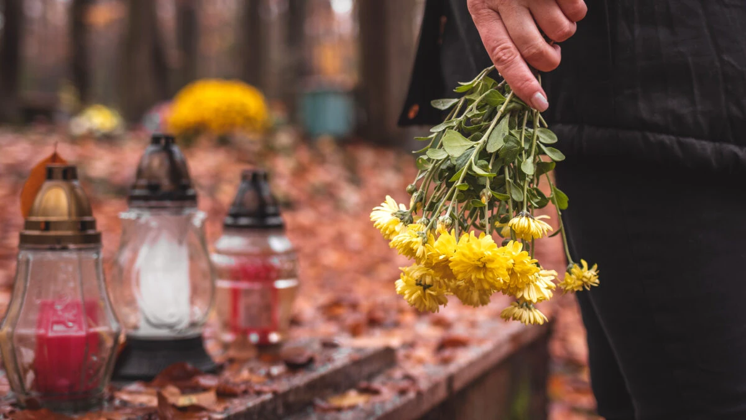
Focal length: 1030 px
* **camera range to the lantern with ribbed glass at pixel (x=161, y=268):** 48.5 in
* **greater camera distance (the spot at pixel (x=736, y=50), the brass lantern lid at pixel (x=60, y=212)):** the brass lantern lid at pixel (x=60, y=212)
* **measured distance the lantern with ribbed glass at pixel (x=161, y=268) to the brass lantern lid at pixel (x=60, y=212):** 7.4 in
* **more remote of the red wax inside lantern at pixel (x=66, y=346) and the spot at pixel (x=715, y=41):** the red wax inside lantern at pixel (x=66, y=346)
* **the black plastic lantern lid at pixel (x=163, y=176) vs the spot at pixel (x=637, y=164) nearer:** the spot at pixel (x=637, y=164)
* **the spot at pixel (x=648, y=181) distance from viewpoint:** 35.3 in
